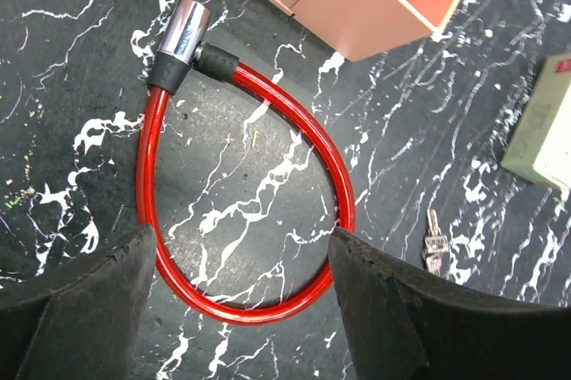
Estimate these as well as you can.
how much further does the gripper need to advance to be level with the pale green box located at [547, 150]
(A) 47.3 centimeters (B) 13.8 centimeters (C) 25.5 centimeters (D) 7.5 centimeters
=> (B)
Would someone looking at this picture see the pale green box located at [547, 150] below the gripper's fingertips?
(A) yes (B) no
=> (B)
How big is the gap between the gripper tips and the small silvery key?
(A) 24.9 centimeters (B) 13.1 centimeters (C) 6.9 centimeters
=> (A)
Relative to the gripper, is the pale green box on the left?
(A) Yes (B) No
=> (B)
